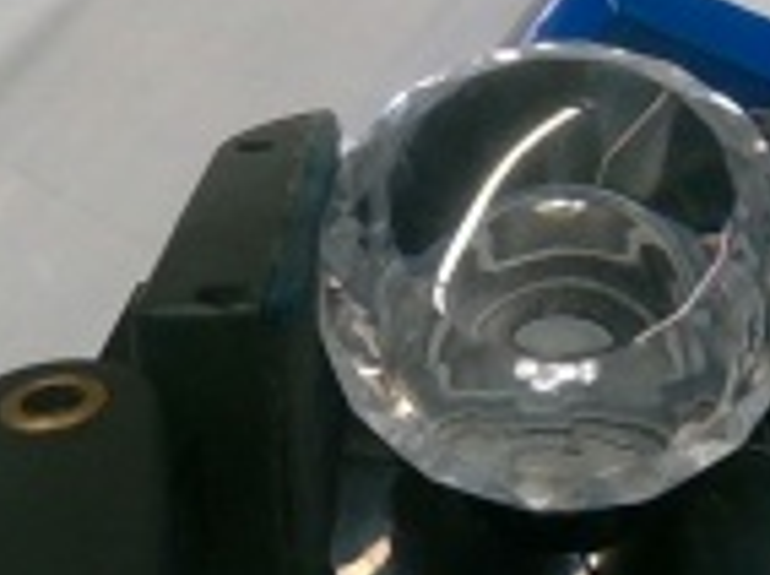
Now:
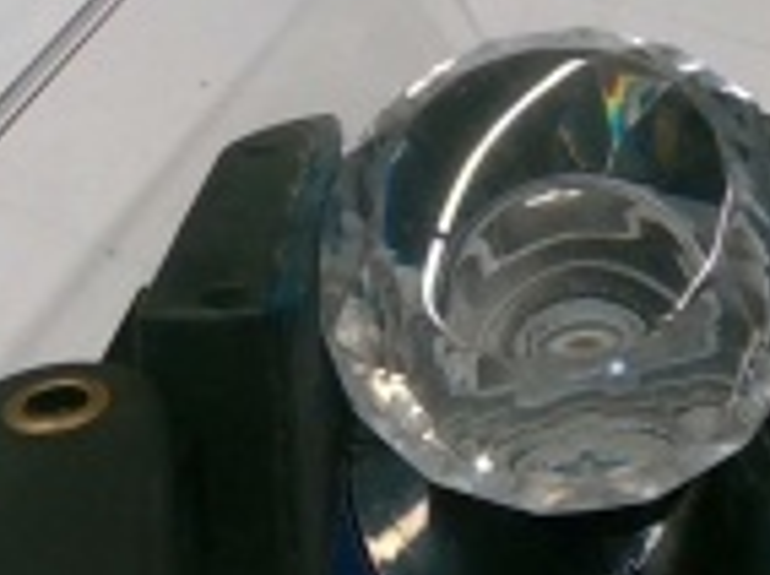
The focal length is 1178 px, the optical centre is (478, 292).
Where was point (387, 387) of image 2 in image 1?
moved
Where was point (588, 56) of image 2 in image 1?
moved
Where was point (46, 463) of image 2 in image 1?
on the gripper
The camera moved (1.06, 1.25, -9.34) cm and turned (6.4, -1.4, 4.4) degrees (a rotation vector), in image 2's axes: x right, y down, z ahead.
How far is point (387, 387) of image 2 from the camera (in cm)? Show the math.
Same point in image 1: it moved, so can't triangulate
Depth ≈ 9.3 cm
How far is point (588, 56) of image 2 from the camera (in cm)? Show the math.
Same point in image 1: it moved, so can't triangulate
Depth ≈ 10.6 cm
